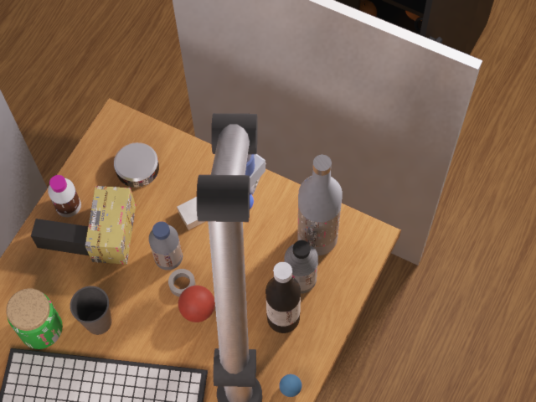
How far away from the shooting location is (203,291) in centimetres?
182.2

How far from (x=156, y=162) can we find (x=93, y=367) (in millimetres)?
412

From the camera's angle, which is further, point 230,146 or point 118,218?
point 118,218

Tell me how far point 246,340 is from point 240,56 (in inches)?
34.52

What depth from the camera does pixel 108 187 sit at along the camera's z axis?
1.895 m

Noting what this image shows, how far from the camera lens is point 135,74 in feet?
9.886

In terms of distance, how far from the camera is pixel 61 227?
6.183ft

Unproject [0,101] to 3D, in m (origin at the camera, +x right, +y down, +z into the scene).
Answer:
(-0.625, -0.232, 2.382)

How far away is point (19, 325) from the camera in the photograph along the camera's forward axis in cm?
174.3

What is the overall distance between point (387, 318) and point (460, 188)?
438mm

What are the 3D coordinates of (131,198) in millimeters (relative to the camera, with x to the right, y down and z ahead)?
(-256, -6, 1916)

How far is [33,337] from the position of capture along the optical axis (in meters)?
1.780

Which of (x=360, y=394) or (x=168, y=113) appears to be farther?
(x=168, y=113)

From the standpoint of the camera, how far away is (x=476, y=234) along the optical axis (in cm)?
277.0

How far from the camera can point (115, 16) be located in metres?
3.105

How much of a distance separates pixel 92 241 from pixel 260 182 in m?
0.348
